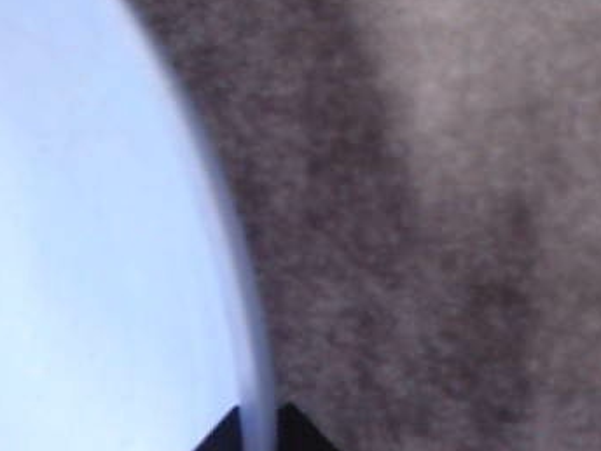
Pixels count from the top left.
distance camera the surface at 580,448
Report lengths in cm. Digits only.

11.1

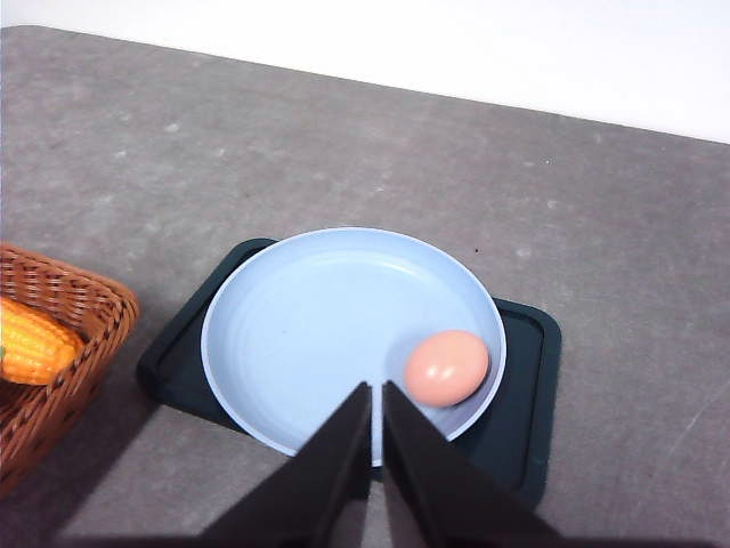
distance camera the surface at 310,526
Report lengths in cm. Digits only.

6.7

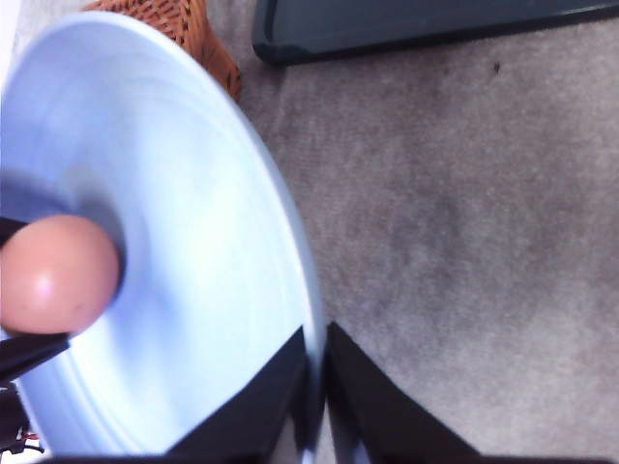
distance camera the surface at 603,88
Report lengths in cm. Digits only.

16.5

